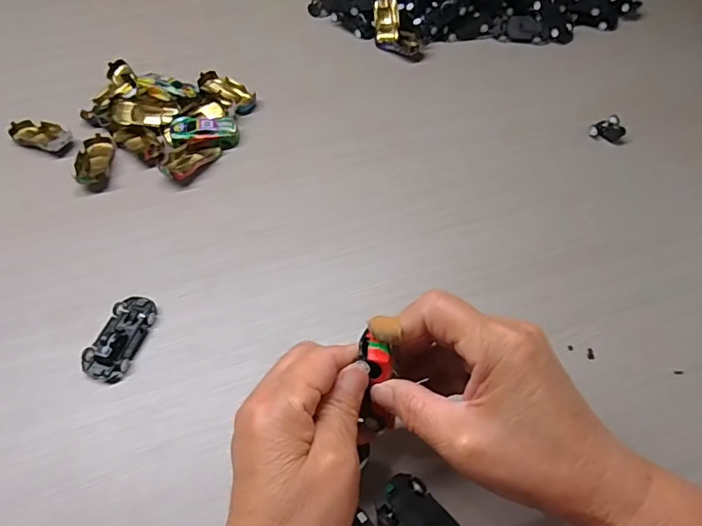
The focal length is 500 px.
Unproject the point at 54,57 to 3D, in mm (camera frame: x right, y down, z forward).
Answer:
(-362, -251, 612)

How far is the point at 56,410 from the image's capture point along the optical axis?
1.117 feet

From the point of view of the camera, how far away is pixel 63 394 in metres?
0.35

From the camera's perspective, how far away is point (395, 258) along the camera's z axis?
0.41 metres

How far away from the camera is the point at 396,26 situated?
59.1 centimetres

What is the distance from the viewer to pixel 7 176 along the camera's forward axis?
1.537ft

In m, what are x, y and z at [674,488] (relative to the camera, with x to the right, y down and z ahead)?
(0.144, 0.100, 0.223)

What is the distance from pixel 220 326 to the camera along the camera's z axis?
14.69 inches

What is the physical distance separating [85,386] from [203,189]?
0.19m

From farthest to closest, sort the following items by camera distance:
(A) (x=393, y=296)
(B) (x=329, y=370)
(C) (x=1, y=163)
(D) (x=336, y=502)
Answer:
(C) (x=1, y=163)
(A) (x=393, y=296)
(B) (x=329, y=370)
(D) (x=336, y=502)

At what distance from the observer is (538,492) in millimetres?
215

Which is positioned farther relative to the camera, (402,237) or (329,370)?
(402,237)

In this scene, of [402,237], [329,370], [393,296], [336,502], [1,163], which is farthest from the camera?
[1,163]

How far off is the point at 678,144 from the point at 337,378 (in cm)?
43.0

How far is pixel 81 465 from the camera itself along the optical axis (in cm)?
31.6

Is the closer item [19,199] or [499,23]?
[19,199]

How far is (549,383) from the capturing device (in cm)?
22.5

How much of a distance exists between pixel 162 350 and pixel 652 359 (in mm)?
352

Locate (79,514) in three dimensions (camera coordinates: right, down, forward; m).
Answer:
(-0.162, 0.150, 0.300)

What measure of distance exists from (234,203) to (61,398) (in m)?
0.20

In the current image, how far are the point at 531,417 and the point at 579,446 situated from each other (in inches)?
0.93

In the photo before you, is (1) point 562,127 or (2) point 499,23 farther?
(2) point 499,23

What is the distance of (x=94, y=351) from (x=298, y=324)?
143 mm
